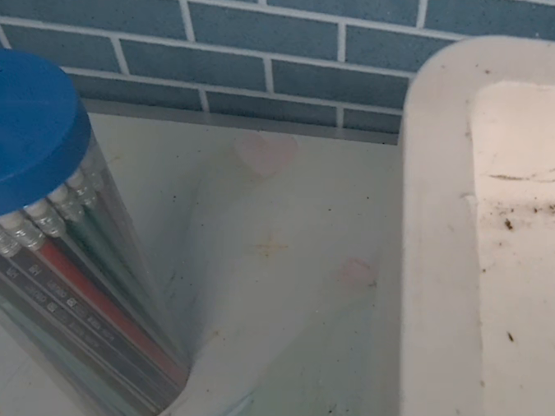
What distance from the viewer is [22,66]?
0.801 feet

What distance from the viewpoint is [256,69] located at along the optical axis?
0.495 meters

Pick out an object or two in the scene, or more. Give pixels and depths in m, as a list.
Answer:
- white cabinet [438, 303]: 0.092 m

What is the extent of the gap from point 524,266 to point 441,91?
0.152 ft

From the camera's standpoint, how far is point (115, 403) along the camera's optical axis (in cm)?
34.2

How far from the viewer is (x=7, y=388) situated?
38.8cm

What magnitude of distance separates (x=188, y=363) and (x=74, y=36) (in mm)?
276

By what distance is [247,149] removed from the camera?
48.8 centimetres

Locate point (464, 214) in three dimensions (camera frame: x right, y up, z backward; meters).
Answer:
(0.036, -0.001, -0.103)

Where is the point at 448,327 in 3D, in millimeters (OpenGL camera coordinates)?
(29, -19, -89)

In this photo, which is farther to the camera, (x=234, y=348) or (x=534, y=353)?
(x=234, y=348)

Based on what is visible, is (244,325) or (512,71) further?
(244,325)

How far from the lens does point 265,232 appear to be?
17.31 inches

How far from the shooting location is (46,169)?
0.220 metres

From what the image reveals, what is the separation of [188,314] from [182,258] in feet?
0.143

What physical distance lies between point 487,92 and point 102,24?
0.428m

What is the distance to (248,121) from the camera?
1.719ft

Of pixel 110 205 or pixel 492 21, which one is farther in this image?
pixel 492 21
